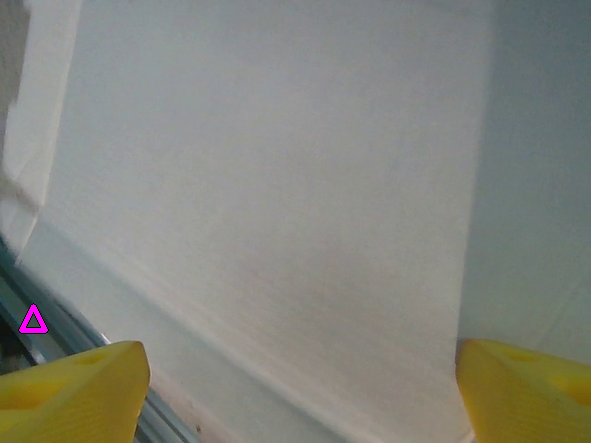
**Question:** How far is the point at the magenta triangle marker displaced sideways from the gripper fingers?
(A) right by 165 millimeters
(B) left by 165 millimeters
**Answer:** B

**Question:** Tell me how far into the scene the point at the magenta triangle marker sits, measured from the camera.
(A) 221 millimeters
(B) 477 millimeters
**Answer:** A

